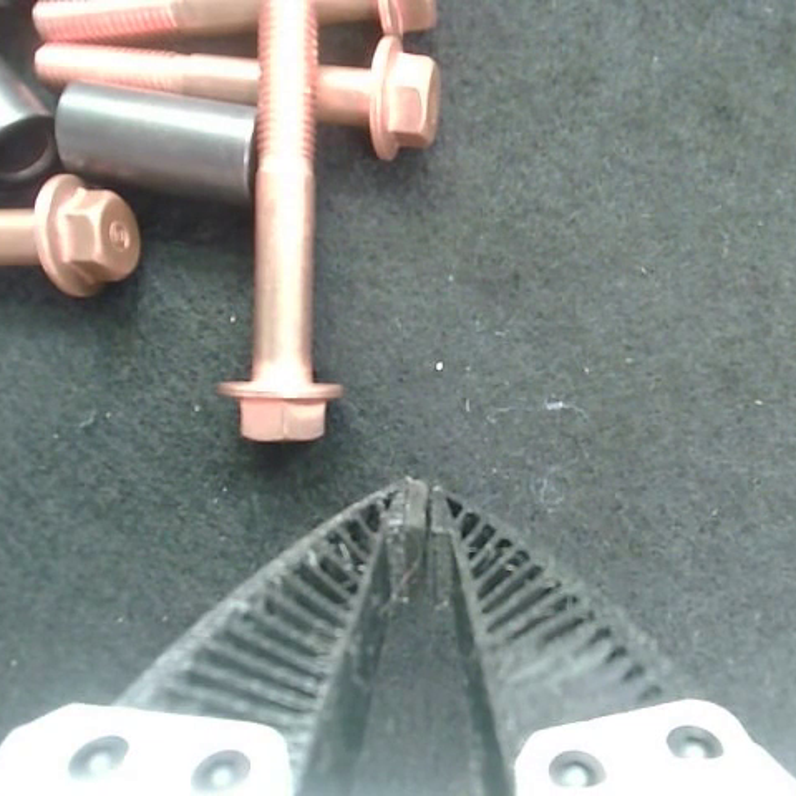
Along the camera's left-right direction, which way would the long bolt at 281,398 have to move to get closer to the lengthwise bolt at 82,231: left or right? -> left
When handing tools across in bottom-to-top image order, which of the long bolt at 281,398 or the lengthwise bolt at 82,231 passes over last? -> the lengthwise bolt
